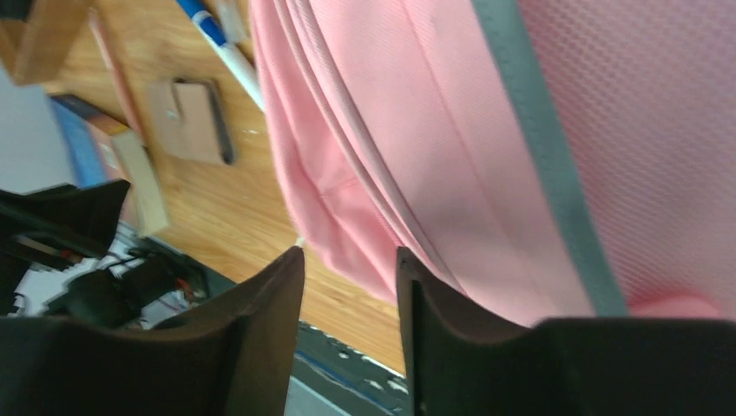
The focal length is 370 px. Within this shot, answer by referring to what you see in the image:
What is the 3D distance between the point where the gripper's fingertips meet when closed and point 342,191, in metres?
0.043

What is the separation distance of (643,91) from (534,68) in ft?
0.084

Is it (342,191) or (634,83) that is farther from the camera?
(342,191)

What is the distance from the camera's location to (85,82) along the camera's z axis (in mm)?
487

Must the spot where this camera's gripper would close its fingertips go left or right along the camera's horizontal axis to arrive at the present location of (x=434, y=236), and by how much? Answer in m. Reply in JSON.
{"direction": "right", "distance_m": 0.032}

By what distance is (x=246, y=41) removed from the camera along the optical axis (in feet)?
0.906

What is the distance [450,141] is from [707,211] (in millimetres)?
69

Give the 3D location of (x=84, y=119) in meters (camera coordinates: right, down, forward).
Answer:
(-0.350, -0.109, 0.461)

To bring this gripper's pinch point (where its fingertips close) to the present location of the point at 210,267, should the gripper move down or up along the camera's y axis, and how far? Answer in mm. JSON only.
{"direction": "down", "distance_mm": 63}

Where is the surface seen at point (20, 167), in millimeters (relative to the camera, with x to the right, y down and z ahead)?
(-590, -66, 633)

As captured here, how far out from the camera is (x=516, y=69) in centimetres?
9.5

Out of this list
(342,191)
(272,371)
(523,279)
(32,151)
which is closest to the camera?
(272,371)

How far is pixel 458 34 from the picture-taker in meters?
0.100

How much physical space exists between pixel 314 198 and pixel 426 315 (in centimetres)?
11.8

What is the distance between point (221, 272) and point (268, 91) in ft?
1.225

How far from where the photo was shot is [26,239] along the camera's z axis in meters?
0.302

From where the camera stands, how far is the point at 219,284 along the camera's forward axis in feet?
1.668

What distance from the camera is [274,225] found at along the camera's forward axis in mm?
363

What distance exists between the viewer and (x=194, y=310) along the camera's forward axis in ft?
0.278

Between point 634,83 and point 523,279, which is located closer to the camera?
point 634,83

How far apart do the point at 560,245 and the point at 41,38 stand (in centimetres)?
55.0

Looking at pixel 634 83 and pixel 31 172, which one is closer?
pixel 634 83

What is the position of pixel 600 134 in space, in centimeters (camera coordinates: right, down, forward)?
(6.1, -1.8, 9.5)

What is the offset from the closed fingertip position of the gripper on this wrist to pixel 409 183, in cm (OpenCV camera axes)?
(2.2, -2.8, -1.3)

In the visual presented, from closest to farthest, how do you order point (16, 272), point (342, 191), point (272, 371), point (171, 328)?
1. point (171, 328)
2. point (272, 371)
3. point (342, 191)
4. point (16, 272)

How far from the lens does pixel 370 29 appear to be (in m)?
0.119

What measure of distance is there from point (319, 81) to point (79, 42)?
1.534 ft
